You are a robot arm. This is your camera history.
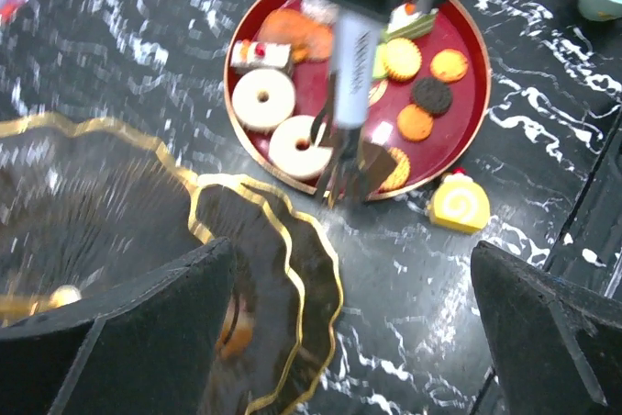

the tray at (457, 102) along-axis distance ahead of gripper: 12.0 inches
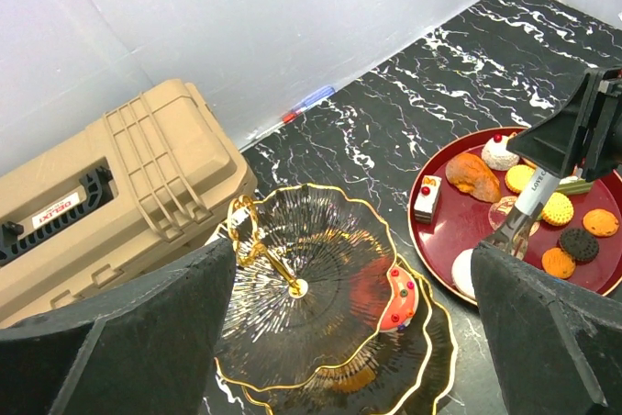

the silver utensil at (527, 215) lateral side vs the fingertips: right
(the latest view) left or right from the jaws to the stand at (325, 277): left
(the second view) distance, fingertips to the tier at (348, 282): 6.4 inches
